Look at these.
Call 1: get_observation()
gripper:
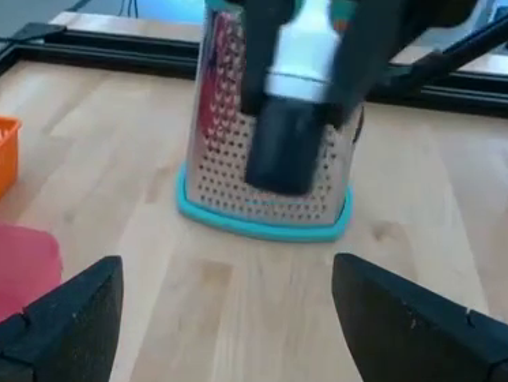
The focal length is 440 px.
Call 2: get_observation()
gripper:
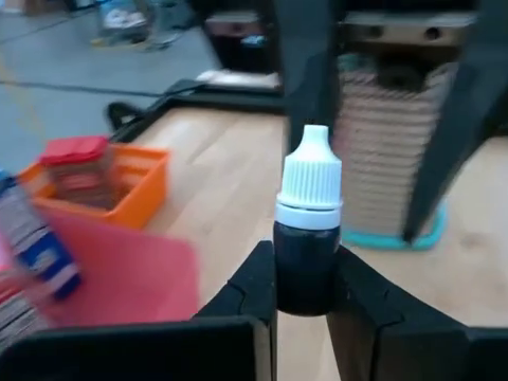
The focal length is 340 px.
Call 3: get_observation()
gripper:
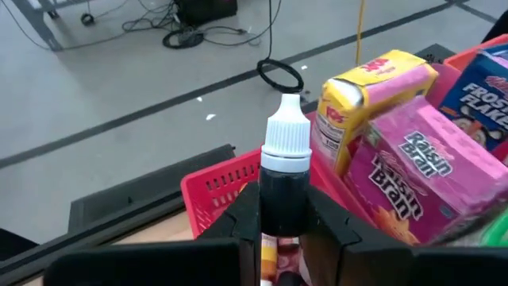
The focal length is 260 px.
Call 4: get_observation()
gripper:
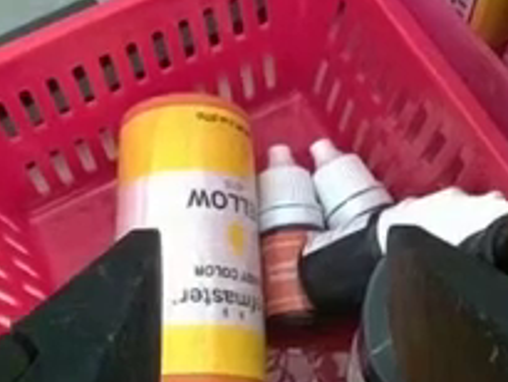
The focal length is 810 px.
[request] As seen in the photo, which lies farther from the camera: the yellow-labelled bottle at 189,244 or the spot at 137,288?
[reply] The yellow-labelled bottle at 189,244
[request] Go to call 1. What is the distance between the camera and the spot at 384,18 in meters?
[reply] Around 0.111 m
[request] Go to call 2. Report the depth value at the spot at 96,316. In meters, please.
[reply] Around 0.299 m
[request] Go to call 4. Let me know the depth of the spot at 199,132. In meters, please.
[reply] Around 0.187 m
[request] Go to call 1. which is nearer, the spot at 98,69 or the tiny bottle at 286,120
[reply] The tiny bottle at 286,120
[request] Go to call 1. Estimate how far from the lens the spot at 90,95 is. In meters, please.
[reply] Around 0.515 m
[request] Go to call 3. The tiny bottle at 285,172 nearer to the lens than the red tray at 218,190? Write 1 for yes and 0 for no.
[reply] 1
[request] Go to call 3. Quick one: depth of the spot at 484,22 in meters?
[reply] Around 1.838 m
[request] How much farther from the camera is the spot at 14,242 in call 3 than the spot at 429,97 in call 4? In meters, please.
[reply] 0.101 m
